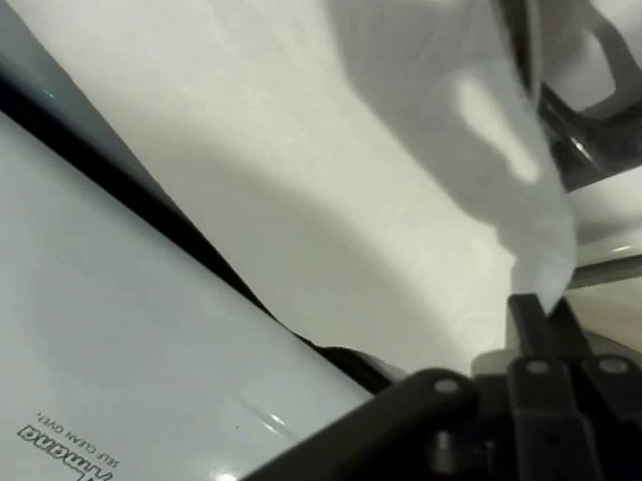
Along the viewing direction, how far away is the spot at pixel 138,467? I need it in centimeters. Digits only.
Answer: 31.4
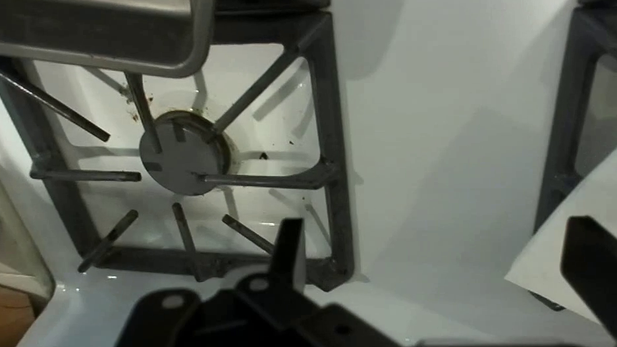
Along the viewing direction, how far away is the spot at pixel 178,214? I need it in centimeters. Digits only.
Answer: 44.2
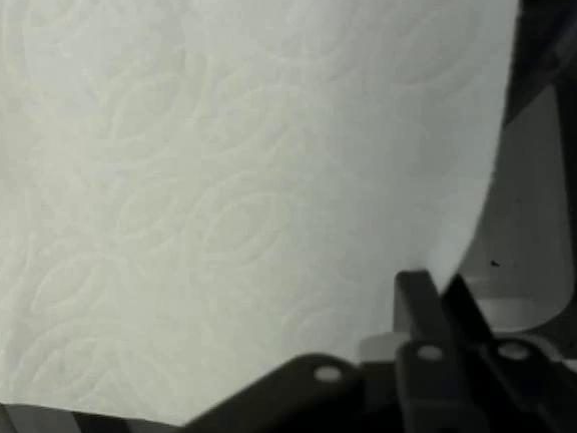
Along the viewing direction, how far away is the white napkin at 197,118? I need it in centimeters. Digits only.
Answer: 18.8
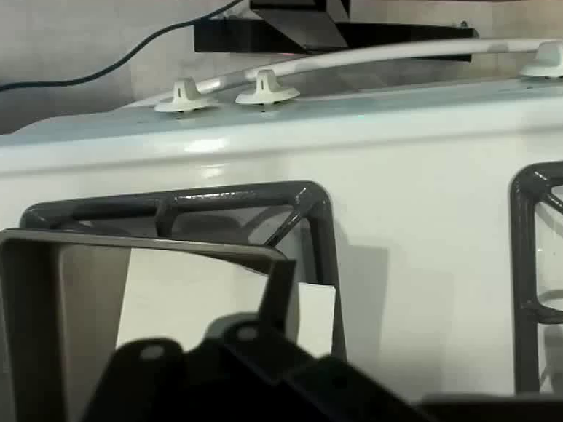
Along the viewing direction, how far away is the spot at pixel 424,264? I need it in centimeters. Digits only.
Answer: 43.4
